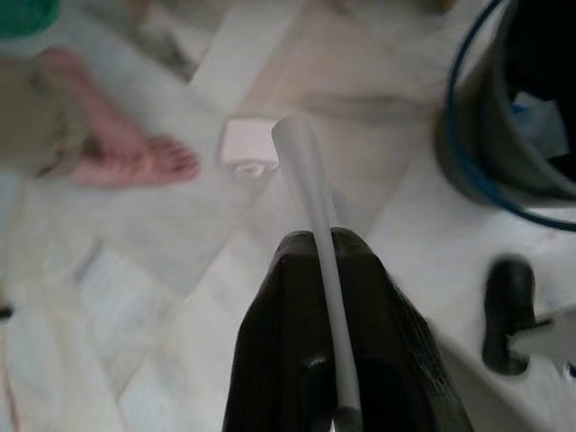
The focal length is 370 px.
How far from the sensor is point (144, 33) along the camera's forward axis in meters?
0.71

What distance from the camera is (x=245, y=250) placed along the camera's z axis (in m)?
0.65

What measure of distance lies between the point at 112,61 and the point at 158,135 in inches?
7.93

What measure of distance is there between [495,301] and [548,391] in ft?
0.55

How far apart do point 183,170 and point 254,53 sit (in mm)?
253

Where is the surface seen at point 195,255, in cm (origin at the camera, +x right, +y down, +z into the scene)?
(-16.6, 7.3, 65.4)

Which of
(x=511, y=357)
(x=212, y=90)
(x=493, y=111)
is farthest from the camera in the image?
(x=212, y=90)

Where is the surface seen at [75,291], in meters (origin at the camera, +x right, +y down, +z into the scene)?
(-0.397, 0.143, 0.676)

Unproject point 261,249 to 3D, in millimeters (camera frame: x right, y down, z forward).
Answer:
(-47, 62, 644)

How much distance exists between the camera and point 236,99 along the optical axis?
2.187ft

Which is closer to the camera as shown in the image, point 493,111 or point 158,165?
point 493,111

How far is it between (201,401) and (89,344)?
0.23 m

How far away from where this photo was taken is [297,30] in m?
0.67

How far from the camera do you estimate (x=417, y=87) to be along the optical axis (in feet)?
2.10

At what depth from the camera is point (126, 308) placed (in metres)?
0.66

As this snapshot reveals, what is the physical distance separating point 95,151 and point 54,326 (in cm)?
34.3

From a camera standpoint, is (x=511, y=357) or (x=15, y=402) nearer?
(x=511, y=357)

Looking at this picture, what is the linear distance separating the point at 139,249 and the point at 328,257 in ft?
2.16

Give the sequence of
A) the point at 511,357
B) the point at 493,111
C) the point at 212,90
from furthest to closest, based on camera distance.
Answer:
the point at 212,90 > the point at 511,357 > the point at 493,111

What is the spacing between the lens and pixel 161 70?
2.270 feet

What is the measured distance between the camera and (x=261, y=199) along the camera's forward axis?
2.134ft

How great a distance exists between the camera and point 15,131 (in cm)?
38.0

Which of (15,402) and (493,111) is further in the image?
(15,402)
